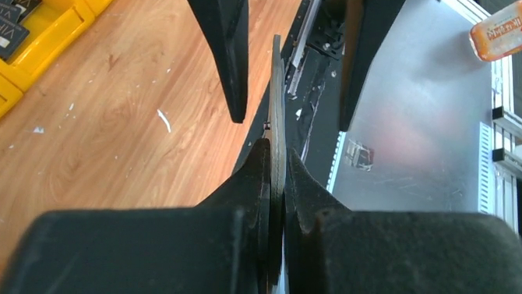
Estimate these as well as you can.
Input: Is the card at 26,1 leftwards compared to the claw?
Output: yes
